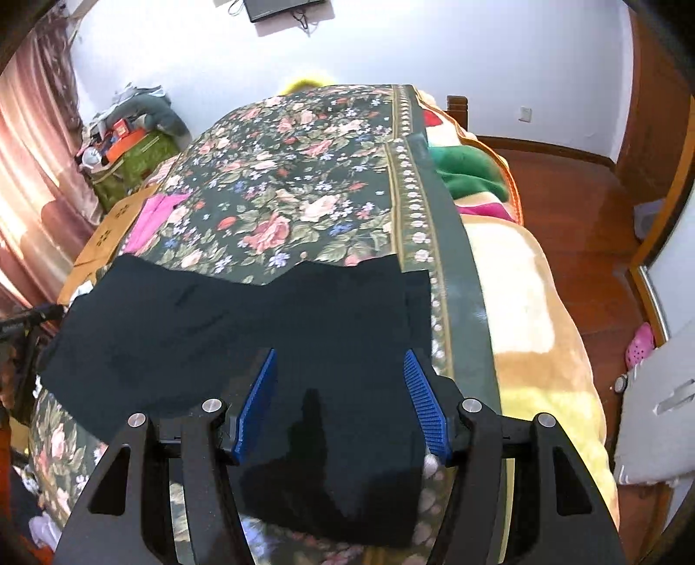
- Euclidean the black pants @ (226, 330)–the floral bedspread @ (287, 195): 22 centimeters
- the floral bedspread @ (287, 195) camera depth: 34 centimeters
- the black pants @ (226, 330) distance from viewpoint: 19 centimeters
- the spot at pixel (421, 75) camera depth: 102 centimeters
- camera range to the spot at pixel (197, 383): 16 centimeters
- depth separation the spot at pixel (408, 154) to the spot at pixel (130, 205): 40 centimeters
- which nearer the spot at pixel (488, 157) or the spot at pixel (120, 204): The spot at pixel (488, 157)
